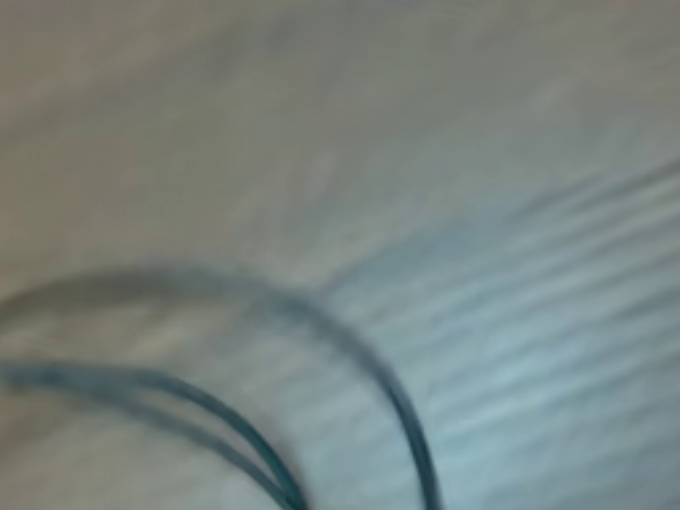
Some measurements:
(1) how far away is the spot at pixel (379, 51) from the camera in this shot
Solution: about 31.1cm
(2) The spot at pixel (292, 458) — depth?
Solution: about 26.7cm
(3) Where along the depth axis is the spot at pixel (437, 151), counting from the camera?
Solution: about 29.3cm
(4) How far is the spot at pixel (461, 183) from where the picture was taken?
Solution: about 28.8cm
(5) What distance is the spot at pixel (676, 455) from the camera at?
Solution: about 24.7cm
